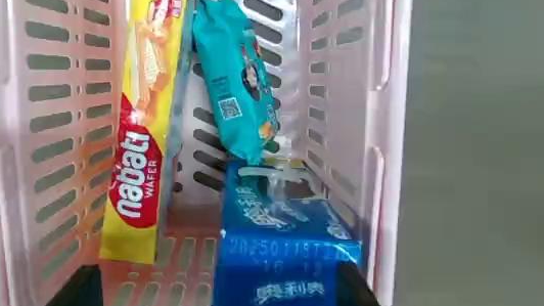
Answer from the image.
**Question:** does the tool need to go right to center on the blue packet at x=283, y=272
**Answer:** Yes

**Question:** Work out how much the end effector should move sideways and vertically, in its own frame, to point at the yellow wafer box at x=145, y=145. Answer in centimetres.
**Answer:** 5.1 cm to the left; 3.3 cm up

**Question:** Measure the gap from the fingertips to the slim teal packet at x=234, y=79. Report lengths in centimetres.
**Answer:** Approx. 15.4 cm

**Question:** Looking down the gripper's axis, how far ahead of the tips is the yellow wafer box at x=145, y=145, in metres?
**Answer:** Approx. 0.086 m

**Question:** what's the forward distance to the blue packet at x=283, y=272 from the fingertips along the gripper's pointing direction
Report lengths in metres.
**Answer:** Approx. 0.007 m

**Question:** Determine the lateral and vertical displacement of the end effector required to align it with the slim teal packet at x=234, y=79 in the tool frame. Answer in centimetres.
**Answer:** 0.2 cm to the right; 7.3 cm up

